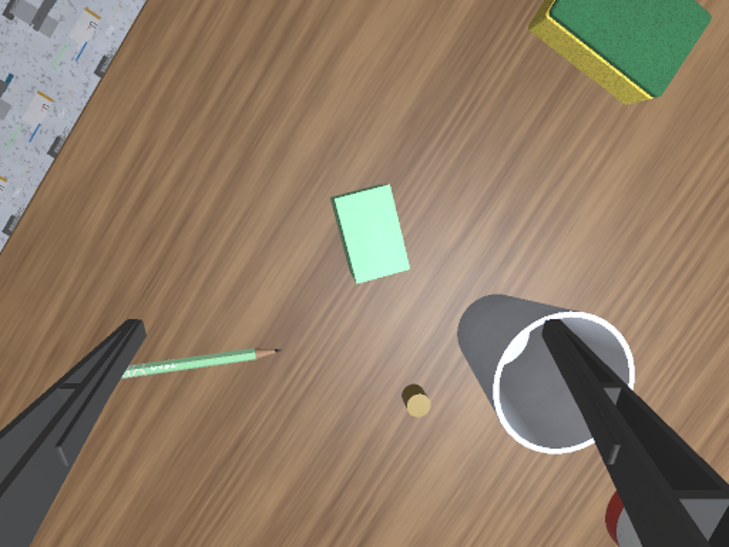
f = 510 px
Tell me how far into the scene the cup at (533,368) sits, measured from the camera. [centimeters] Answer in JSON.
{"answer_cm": 34.8}

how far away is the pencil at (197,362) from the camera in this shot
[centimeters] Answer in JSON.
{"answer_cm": 33.5}

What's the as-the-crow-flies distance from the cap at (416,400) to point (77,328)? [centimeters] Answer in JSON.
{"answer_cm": 22.9}

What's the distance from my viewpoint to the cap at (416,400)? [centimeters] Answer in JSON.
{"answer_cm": 34.8}

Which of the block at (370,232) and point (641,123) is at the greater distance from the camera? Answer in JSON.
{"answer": "point (641,123)"}

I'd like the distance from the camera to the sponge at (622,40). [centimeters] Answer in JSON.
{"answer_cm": 30.7}

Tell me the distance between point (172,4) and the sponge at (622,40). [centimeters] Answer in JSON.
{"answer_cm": 27.3}

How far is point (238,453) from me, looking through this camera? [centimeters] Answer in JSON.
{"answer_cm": 35.7}

